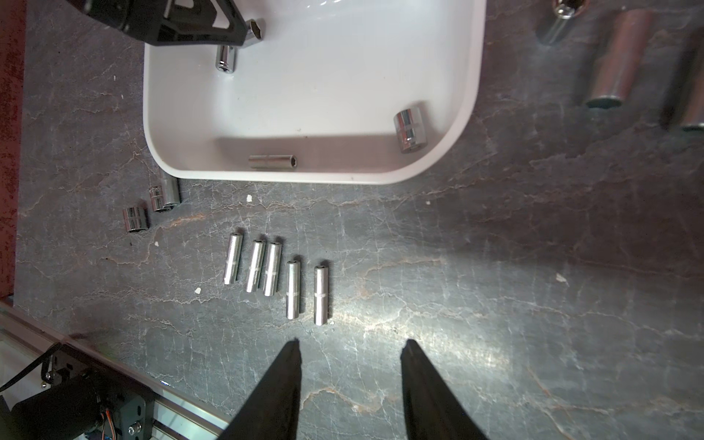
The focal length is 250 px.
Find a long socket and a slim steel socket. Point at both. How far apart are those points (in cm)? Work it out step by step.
Long socket: pixel (275, 246), depth ≈ 22.7 cm
Slim steel socket: pixel (235, 237), depth ≈ 24.2 cm
Offset in the image plane ≈ 4.3 cm
Depth offset = 24.2 - 22.7 = 1.5 cm
Distance = √(offset in the image plane² + depth offset²) = √(4.3² + 1.5²) = 4.6 cm
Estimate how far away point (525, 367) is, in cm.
17.1
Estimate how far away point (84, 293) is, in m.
0.34
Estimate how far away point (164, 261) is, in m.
0.29
